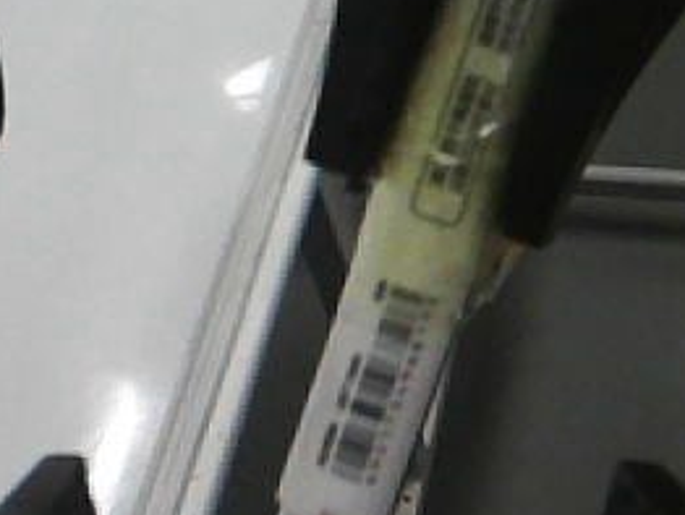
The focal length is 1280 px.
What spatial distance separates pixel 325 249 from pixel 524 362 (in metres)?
1.006

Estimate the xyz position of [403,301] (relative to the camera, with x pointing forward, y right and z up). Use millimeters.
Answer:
(149, 7, -5)

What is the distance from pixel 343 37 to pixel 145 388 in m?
0.196

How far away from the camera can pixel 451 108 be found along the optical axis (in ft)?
0.466

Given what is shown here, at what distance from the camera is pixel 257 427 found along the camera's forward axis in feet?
1.091

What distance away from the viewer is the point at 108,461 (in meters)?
0.314

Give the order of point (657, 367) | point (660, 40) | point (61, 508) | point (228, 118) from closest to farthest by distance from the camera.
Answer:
point (61, 508), point (660, 40), point (228, 118), point (657, 367)

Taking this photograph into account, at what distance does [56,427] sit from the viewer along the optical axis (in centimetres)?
31.2

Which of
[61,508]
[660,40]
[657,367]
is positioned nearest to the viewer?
[61,508]

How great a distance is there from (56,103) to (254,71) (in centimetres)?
6.4

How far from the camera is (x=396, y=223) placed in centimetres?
14.7

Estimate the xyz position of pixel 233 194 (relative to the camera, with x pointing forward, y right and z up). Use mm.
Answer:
(362, -31, 18)

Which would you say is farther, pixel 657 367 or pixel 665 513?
pixel 657 367

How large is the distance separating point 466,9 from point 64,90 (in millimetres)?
230

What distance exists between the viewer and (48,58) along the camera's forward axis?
35.2 centimetres

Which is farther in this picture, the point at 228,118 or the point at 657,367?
the point at 657,367

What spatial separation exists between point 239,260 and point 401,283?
0.207m

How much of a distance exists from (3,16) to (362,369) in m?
0.234

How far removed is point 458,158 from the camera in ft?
0.471

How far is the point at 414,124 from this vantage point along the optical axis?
0.473 feet

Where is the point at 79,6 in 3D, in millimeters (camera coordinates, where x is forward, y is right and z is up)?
(362, -75, 71)

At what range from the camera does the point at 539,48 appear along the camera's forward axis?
0.138 meters
